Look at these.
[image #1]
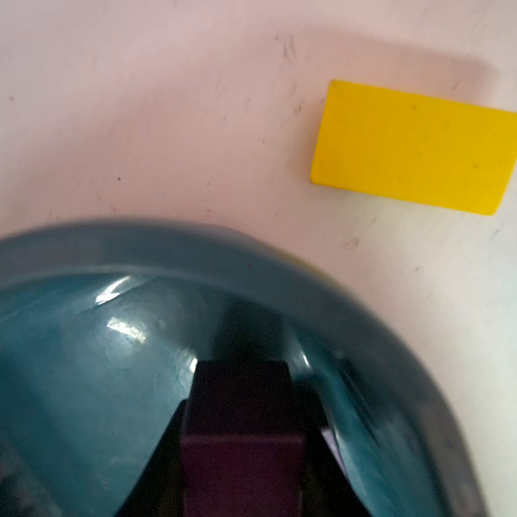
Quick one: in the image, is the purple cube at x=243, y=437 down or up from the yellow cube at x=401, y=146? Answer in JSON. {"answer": "down"}
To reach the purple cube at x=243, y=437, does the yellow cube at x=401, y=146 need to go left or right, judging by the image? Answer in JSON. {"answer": "left"}
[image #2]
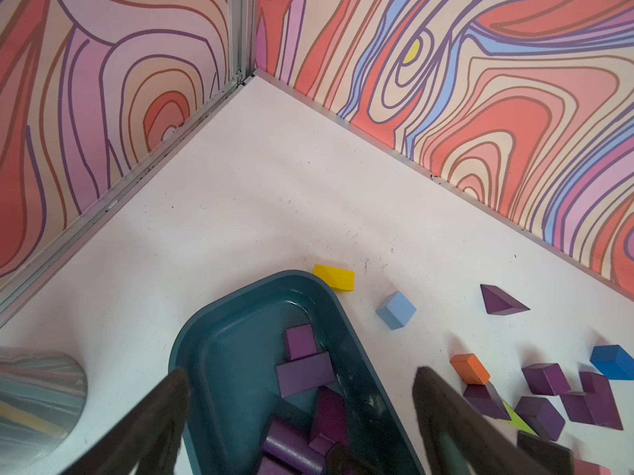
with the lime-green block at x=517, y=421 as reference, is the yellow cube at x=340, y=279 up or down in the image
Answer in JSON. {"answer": "up"}
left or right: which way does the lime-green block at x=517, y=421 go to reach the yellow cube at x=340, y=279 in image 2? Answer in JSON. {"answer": "left"}
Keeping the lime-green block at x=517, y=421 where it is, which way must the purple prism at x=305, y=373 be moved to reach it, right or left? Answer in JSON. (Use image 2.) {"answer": "right"}
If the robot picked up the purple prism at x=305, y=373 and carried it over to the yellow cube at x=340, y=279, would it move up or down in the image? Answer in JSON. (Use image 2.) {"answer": "up"}
